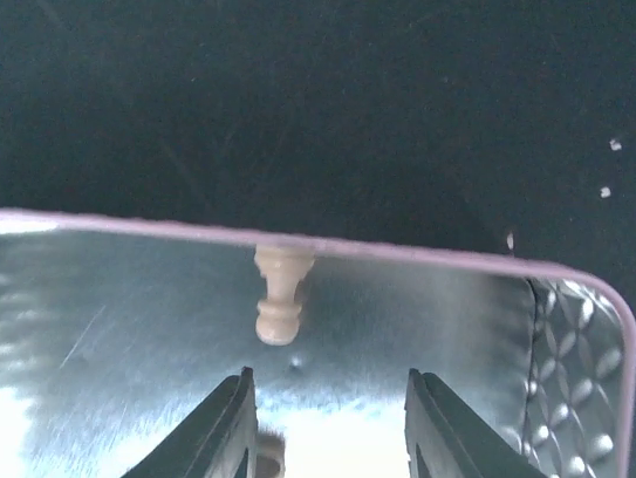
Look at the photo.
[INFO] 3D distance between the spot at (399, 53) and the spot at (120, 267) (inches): 4
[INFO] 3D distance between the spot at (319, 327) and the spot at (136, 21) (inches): 4
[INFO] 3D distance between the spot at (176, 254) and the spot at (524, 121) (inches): 4
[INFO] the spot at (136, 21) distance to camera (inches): 5
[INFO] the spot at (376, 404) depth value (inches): 5
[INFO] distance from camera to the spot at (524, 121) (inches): 5
